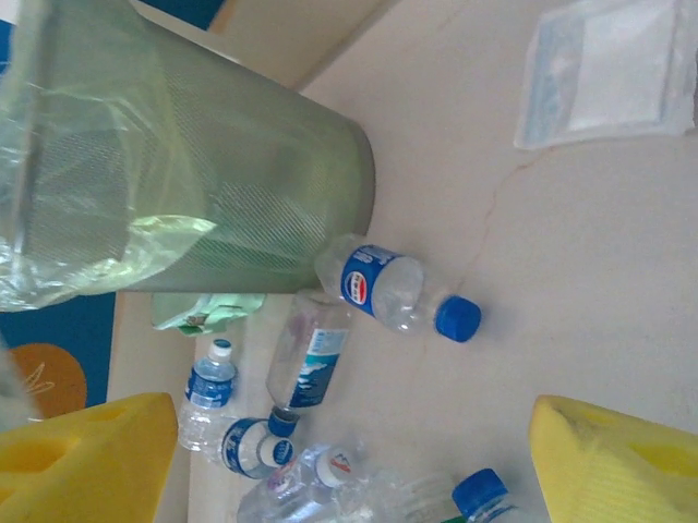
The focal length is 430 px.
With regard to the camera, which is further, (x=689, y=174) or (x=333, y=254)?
(x=333, y=254)

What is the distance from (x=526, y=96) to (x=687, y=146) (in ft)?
0.365

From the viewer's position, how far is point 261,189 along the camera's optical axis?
350 millimetres

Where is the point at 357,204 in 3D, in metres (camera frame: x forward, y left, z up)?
(0.417, -0.010, 0.056)

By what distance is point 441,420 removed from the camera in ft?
1.096

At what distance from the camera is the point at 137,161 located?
274 millimetres

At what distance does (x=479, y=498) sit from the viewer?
255 millimetres

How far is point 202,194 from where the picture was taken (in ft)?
1.027

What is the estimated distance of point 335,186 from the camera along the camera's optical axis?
15.73 inches

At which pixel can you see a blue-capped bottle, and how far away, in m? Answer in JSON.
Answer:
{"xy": [387, 289], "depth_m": 0.320}

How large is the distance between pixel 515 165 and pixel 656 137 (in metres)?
0.087

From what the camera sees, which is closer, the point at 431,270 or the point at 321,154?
the point at 431,270

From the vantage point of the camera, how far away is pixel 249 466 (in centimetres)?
45.8

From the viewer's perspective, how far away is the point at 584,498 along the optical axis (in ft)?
0.242

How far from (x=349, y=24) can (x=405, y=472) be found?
0.493 metres

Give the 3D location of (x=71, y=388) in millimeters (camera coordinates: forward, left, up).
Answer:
(697, 452, -209)

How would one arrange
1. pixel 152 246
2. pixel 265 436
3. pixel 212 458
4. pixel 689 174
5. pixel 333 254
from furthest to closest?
pixel 212 458 → pixel 265 436 → pixel 333 254 → pixel 152 246 → pixel 689 174

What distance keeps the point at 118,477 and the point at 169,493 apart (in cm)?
82.4
